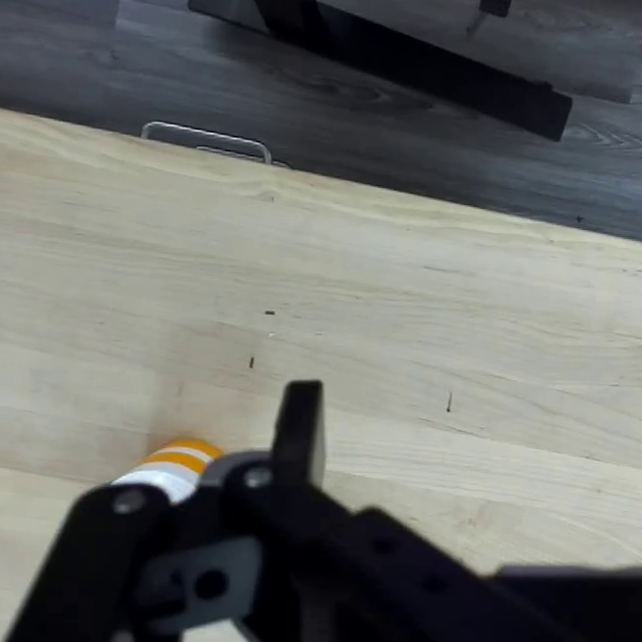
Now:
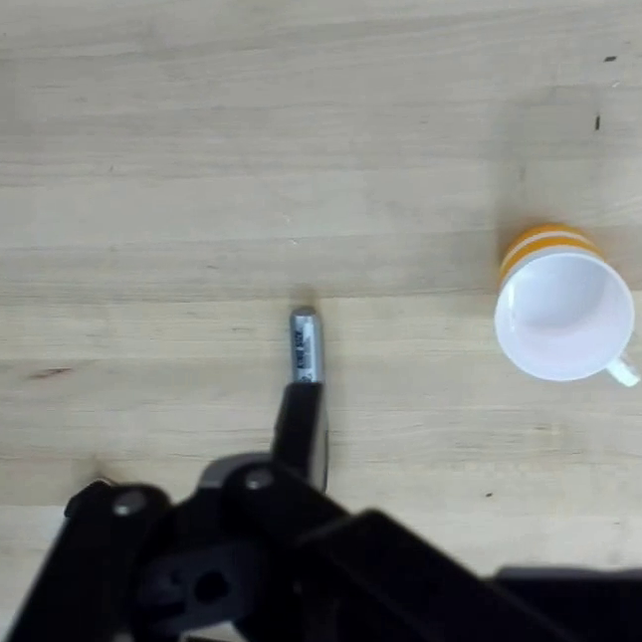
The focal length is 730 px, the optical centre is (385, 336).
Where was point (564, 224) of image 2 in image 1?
[209, 443]
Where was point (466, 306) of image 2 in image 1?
hidden
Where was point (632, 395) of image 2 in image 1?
hidden
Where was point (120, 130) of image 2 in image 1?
out of view
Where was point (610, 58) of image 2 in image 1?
[269, 312]
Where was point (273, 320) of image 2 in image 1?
out of view
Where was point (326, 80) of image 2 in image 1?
[22, 265]
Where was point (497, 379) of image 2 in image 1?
hidden
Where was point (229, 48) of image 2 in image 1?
out of view
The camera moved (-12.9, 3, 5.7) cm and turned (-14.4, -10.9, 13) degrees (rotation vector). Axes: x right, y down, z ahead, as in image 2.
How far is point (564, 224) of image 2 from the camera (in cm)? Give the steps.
Match in image 1: (209, 443)
Lens distortion: small
With the camera's turn undone = (209, 443) rotated by (14.4, 10.9, -13) degrees = (359, 279)
Disparity in x = 359 − 564 = -205 px
Pixels from centre = 359 − 385 = -26 px
Depth = (focal length × move right − pixels from centre × move ahead) ÷ disparity = (730 × (-12.9) − (-26) × 5.7) ÷ (-205) = (-9417 − (-148.2)) ÷ (-205) = -9268.8 ÷ (-205) = 45.2 cm
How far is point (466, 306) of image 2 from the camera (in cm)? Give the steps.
Match in image 1: hidden, so can't triangulate
Depth by eye ≈ 48.1 cm
